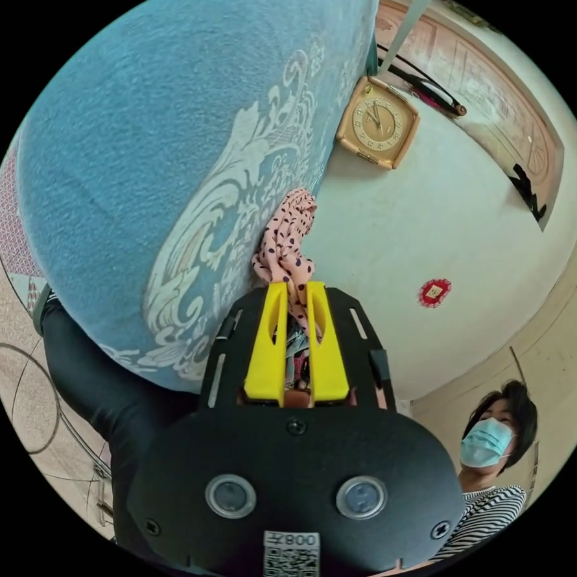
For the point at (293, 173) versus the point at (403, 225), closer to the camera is the point at (293, 173).
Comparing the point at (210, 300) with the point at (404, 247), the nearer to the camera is the point at (210, 300).
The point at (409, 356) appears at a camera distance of 2.000 m.
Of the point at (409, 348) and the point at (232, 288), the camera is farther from the point at (409, 348).
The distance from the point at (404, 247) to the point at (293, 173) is 1.246 m.
